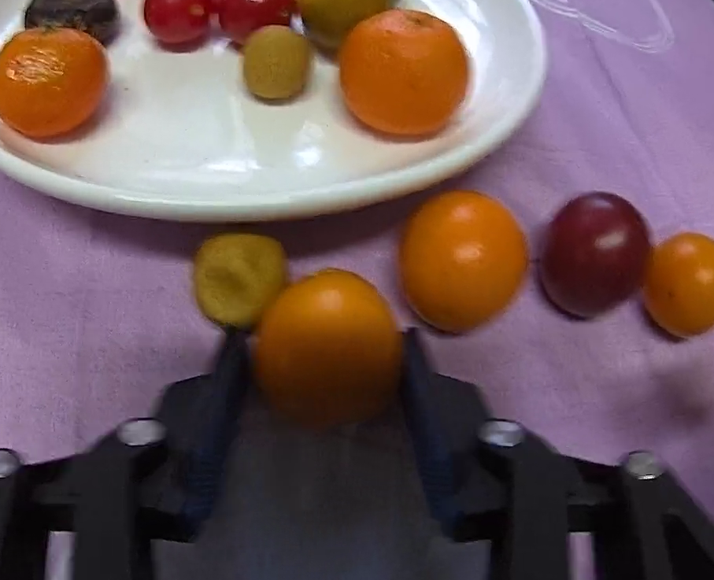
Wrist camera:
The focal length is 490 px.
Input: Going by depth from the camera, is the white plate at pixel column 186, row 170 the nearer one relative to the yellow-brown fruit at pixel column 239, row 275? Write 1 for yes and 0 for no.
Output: 0
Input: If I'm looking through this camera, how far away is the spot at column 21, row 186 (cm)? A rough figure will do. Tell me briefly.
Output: Approximately 14 centimeters.
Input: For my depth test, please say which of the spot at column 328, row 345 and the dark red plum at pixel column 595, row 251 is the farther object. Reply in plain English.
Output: The dark red plum at pixel column 595, row 251, by depth.
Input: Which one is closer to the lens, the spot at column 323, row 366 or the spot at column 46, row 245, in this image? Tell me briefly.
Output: That would be the spot at column 323, row 366.
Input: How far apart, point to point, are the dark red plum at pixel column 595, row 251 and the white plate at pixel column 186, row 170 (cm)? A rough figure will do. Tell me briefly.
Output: The distance is about 13 centimeters.
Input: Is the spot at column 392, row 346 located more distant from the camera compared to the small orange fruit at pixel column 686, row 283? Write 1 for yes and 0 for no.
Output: 0
